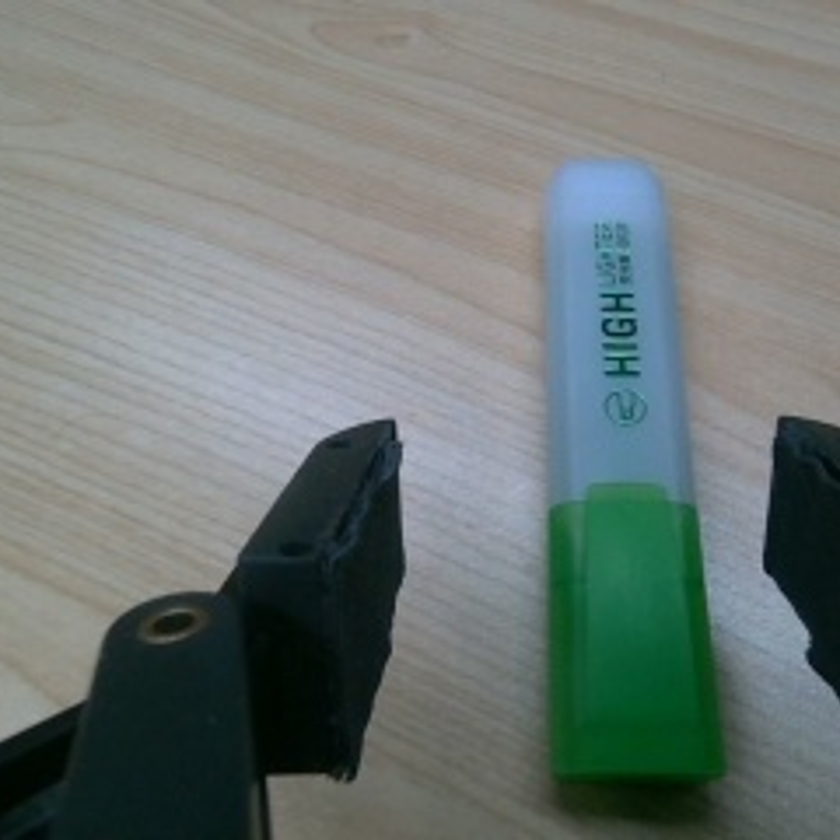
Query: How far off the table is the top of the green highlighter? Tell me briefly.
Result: It reaches 0.6 in.
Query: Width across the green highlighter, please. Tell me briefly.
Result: Just about 0.9 in.
